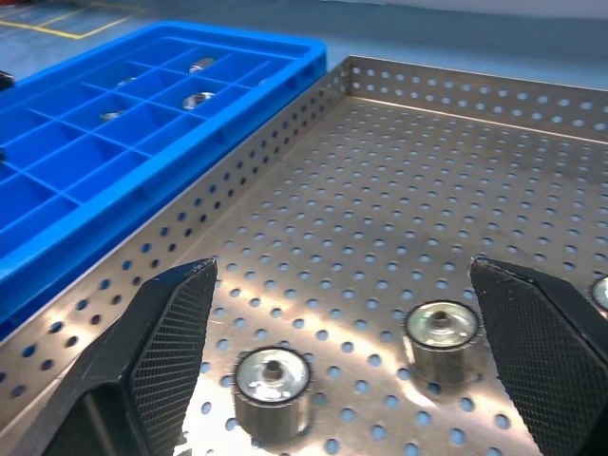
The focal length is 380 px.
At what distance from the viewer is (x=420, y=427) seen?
0.192 m

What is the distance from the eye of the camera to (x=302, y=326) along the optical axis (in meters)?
0.242

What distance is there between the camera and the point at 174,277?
0.083 metres

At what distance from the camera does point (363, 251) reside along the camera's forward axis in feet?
0.913

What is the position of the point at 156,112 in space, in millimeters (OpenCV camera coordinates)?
(-157, -128, 409)

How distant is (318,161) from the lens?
0.367 m

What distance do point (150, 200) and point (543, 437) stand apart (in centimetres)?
26.6

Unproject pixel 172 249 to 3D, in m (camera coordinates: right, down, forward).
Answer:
(-0.096, 0.016, 0.284)

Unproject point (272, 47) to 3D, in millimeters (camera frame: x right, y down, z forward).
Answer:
(-31, -218, 444)

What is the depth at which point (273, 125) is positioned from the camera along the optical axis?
35.2 cm

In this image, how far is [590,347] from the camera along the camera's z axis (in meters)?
0.061

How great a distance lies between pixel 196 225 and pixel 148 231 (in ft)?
0.148

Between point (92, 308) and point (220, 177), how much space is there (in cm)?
13.7

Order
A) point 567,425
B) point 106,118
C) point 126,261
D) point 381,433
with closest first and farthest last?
point 567,425, point 381,433, point 126,261, point 106,118

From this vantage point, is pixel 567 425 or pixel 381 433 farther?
pixel 381 433

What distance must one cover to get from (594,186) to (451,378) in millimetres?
214

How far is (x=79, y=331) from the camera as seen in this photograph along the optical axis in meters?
0.230

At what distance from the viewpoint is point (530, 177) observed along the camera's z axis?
0.311 meters

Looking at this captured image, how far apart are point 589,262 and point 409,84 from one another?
251mm

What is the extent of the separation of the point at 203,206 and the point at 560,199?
0.283 metres

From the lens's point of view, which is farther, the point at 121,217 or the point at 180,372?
the point at 121,217

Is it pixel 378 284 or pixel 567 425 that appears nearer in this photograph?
pixel 567 425

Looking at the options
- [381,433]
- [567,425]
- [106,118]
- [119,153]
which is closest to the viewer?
[567,425]
